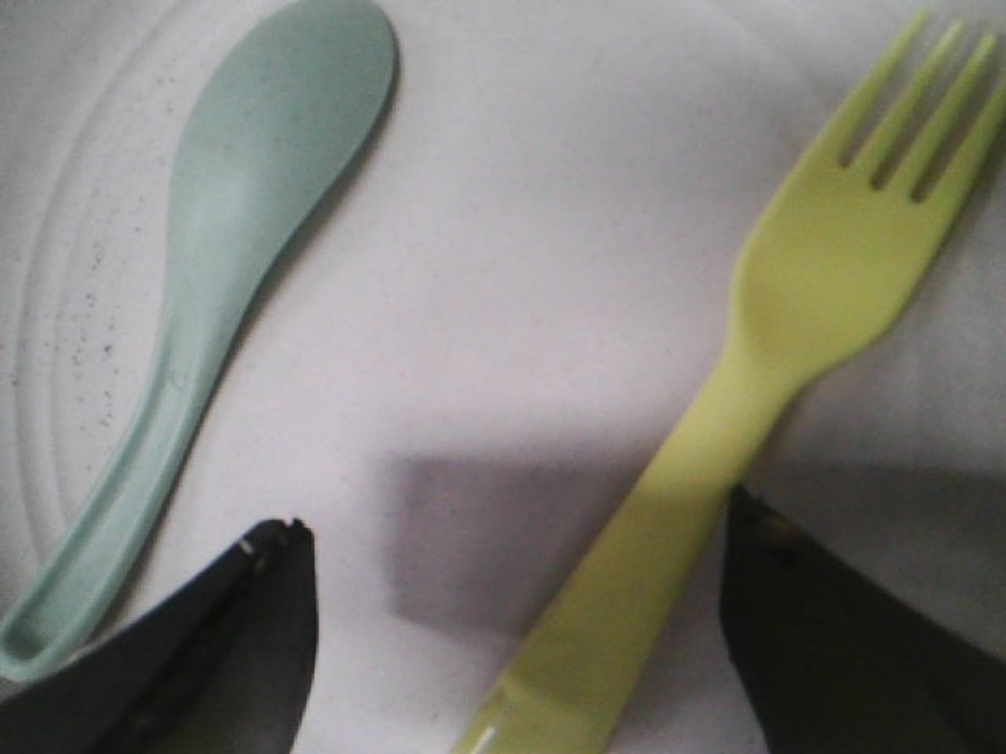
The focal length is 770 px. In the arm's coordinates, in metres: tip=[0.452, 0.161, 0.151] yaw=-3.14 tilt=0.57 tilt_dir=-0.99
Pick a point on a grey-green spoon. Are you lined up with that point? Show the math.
Grey-green spoon: at (291, 102)
Where the gripper would land: (563, 547)
Offset right in the picture ~ -0.046 m
Offset up in the picture ~ 0.085 m
Picture right, in the arm's axes = (cos(yaw), sin(yaw)) = (cos(-3.14), sin(-3.14)) = (-1.000, -0.002)
Picture up, in the arm's axes = (-sin(yaw), cos(yaw)) = (0.002, -1.000)
Move = offset right * picture right + offset up * picture up = -0.046 * (-1.000, -0.002) + 0.085 * (0.002, -1.000) = (0.046, -0.085) m
Target = tip + move = (0.452, 0.161) + (0.046, -0.085) = (0.498, 0.076) m
Length of the move = sqrt(0.046**2 + (-0.085)**2) = 0.097 m
Lined up (within 0.02 m)? 0.097 >= 0.02, so no
